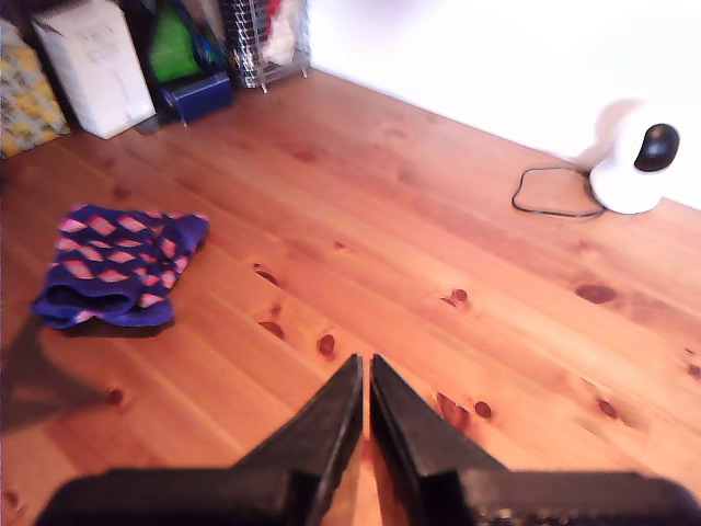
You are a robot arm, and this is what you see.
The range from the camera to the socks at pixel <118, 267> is 474 millimeters.
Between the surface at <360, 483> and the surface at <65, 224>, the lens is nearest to the surface at <360, 483>.
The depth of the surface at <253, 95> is 801 millimeters.
